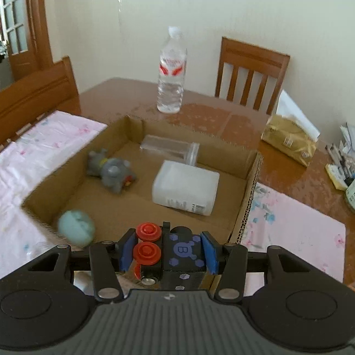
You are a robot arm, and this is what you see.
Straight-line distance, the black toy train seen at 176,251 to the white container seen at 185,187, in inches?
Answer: 6.2 inches
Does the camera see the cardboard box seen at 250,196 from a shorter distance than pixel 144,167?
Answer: Yes
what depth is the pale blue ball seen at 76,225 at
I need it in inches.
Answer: 9.3 inches
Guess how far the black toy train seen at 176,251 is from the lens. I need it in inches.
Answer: 4.5 inches
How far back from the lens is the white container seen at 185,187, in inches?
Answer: 10.6 inches
